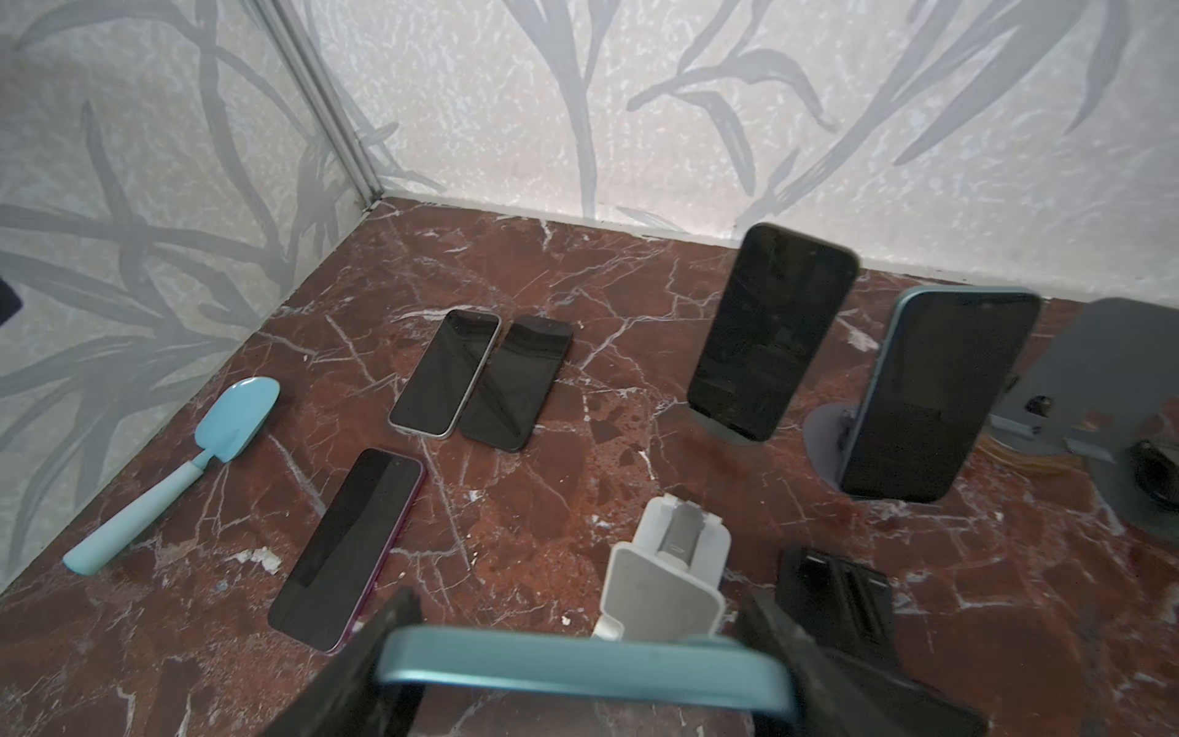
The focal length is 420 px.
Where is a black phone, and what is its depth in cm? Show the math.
Pixel: (792, 277)
Opposite edges: (718, 422), (810, 237)
Size in the image = sqrt((810 - 718)**2 + (422 - 237)**2) = 207 px
Actual size ~ 14.4 cm
Distance from the camera = focal length * actual size / size in the image = 420 * 14.4 / 207 = 29.2 cm
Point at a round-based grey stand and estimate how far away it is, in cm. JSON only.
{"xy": [824, 425], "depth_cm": 36.4}
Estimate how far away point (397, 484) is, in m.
0.371
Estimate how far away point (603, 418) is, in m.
0.394
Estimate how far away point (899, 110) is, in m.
0.384
